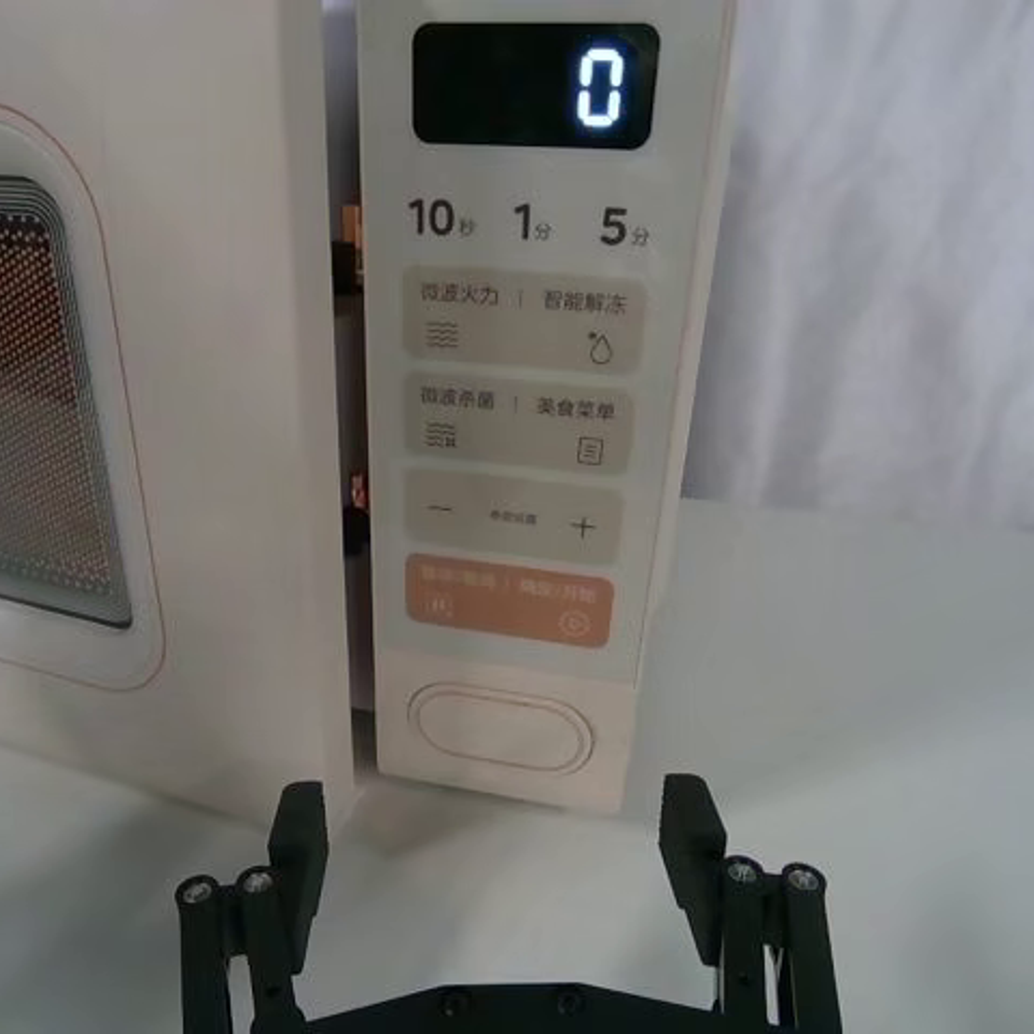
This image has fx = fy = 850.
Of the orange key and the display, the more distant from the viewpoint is the orange key.
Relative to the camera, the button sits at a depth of 0.261 meters.
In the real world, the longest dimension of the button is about 0.057 meters.
